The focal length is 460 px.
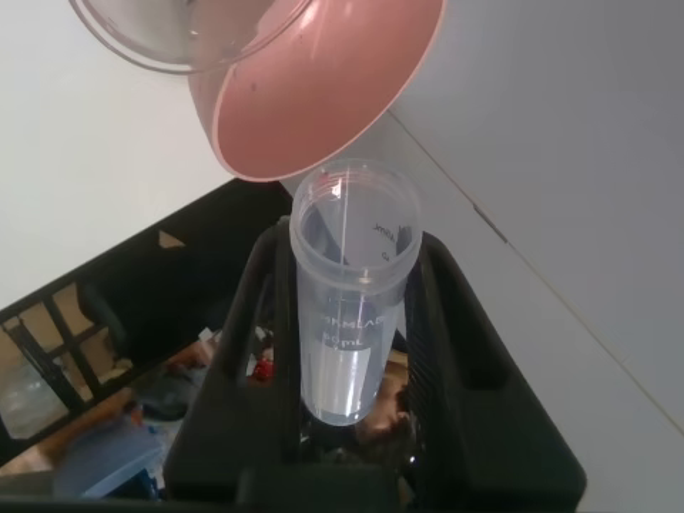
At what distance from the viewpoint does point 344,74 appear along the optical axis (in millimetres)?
310

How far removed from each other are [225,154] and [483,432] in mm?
211

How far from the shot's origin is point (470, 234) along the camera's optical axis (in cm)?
46.2

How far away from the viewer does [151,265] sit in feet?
2.92

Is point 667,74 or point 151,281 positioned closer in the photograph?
point 667,74

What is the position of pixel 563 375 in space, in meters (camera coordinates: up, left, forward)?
(-0.115, -0.212, 0.457)

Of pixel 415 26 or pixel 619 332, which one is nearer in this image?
pixel 415 26

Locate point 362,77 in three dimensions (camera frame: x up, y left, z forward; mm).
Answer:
(118, -13, 308)

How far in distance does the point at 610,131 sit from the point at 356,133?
157 mm

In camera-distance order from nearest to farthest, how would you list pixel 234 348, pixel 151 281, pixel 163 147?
pixel 234 348 < pixel 163 147 < pixel 151 281

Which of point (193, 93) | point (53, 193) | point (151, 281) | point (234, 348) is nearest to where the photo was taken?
point (234, 348)

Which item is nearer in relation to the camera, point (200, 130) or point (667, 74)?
point (667, 74)

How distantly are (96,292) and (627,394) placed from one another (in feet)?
2.69

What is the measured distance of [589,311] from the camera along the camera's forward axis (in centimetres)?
39.5

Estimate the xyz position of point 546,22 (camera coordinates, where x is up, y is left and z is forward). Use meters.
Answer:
(0.143, -0.124, 0.291)

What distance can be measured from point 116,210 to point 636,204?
14.09 inches

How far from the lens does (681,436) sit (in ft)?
1.25

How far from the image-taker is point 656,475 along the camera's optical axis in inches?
16.78

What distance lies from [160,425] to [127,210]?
566mm

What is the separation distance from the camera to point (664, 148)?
27.6cm

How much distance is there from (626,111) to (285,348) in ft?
0.93

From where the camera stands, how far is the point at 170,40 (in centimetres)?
24.7

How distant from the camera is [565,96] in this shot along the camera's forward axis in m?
0.31
